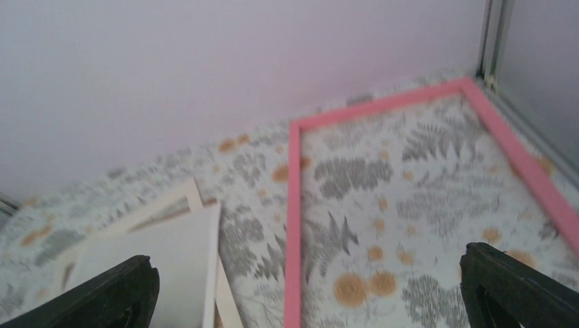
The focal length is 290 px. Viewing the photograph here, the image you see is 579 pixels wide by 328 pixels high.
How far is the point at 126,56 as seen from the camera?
52.1 centimetres

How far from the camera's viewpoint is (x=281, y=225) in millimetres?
456

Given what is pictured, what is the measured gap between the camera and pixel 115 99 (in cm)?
58.4

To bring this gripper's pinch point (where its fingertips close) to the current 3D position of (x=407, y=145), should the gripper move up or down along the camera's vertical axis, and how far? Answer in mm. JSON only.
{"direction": "up", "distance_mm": 69}

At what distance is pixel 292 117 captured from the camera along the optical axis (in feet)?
2.092

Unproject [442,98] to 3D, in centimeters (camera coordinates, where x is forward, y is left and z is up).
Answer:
(52.8, -27.4, 12.4)

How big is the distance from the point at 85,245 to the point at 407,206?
60.2 centimetres

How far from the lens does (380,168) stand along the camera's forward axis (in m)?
0.468

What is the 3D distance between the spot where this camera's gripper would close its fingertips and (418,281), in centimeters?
30.2

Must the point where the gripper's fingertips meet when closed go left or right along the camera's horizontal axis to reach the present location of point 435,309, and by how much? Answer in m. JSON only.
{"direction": "right", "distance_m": 0.156}

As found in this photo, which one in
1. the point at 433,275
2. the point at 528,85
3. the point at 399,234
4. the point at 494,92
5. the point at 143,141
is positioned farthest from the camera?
the point at 143,141

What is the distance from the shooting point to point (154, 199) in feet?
1.971

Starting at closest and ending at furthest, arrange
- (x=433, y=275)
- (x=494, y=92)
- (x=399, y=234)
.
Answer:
1. (x=433, y=275)
2. (x=399, y=234)
3. (x=494, y=92)

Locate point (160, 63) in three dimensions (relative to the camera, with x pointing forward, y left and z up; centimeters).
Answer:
(53.5, 24.0, 19.0)

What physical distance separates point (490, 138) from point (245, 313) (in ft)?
1.423

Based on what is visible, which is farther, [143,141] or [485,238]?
[143,141]

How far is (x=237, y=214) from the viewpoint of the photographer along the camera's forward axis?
0.501 metres

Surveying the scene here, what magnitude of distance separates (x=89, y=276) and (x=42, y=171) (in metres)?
0.371

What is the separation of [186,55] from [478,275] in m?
0.557

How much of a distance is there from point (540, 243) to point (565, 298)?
34.4cm

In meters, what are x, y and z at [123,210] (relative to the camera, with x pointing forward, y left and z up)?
(0.609, 0.349, -0.092)

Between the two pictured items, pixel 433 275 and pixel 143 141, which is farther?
pixel 143 141

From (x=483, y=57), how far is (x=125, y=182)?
0.798m

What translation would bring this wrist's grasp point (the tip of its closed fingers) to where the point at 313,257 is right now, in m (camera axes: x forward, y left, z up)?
(0.307, -0.029, -0.091)

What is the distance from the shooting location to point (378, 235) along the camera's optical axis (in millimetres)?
394

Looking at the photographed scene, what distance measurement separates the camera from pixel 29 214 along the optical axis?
28.57 inches

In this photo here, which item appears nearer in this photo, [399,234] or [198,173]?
[399,234]
